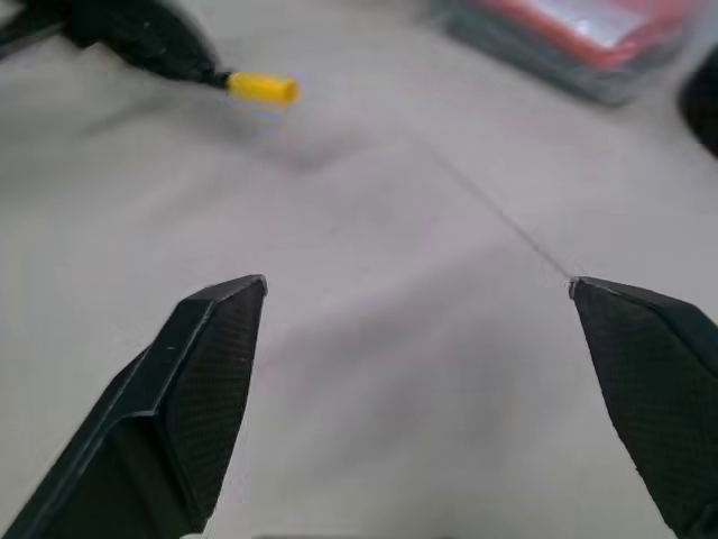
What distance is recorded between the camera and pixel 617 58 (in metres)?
0.391

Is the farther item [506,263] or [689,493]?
[506,263]

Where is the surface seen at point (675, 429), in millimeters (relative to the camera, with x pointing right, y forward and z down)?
(50, 67, 25)

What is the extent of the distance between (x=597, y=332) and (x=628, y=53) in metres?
0.424

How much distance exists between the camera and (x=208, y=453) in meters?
0.070

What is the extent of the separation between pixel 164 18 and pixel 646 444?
0.293m

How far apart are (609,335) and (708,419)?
0.088ft

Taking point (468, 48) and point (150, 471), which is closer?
point (150, 471)

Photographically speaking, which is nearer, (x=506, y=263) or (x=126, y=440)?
(x=126, y=440)

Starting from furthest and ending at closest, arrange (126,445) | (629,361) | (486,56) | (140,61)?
(486,56)
(140,61)
(629,361)
(126,445)

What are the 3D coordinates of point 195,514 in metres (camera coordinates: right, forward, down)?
(-0.024, 0.067, 0.038)

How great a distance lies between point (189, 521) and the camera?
6.8 cm

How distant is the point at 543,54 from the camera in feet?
1.305

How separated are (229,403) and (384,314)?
160 millimetres

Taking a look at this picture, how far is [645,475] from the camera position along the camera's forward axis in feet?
0.246

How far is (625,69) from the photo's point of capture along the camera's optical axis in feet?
1.328

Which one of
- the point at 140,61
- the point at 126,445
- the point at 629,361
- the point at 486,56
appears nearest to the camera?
the point at 126,445

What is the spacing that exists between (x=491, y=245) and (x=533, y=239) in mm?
32

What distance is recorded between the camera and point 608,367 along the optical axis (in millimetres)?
87

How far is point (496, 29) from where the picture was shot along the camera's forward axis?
0.417 metres

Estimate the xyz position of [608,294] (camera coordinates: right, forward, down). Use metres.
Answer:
(0.051, 0.087, 0.005)

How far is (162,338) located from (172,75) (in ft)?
0.867

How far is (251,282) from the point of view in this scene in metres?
0.094
